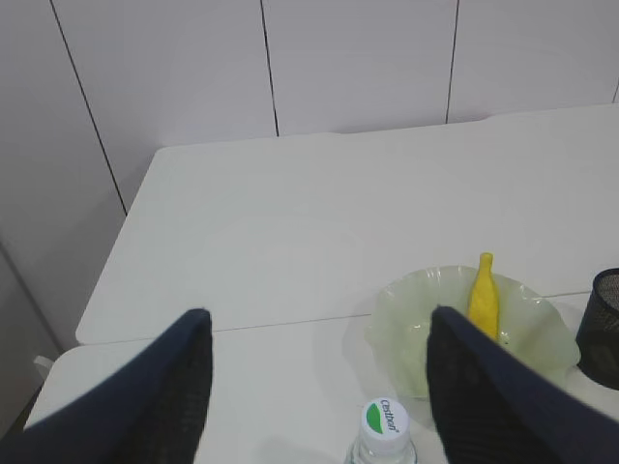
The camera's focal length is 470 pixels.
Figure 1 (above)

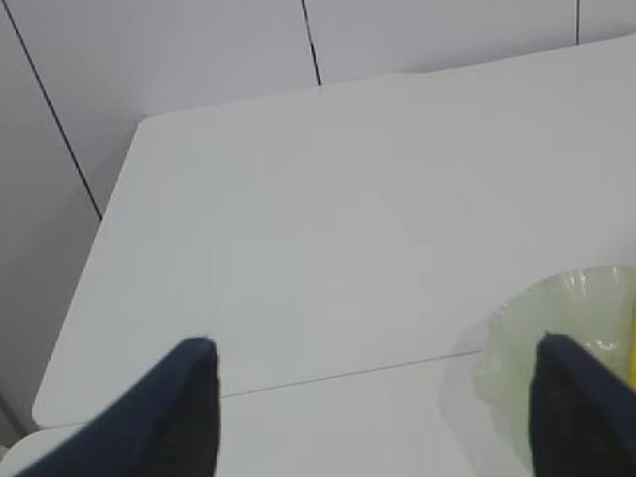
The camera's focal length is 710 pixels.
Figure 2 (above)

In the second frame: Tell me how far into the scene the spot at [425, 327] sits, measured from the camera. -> 64.0 cm
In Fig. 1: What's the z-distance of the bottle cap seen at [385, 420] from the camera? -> 30.5 cm
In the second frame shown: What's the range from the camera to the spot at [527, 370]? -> 53.8 cm
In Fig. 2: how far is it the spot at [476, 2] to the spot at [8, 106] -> 71.8 cm
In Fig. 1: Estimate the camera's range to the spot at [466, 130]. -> 107.9 cm
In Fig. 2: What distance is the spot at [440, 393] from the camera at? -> 57.8 cm
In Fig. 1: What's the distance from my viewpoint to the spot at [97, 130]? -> 108.7 cm
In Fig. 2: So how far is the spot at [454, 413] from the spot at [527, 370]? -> 6.6 cm
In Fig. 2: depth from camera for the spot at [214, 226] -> 84.0 cm
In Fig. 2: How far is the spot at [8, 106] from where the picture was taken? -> 110.3 cm
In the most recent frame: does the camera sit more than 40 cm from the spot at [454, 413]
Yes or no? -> yes
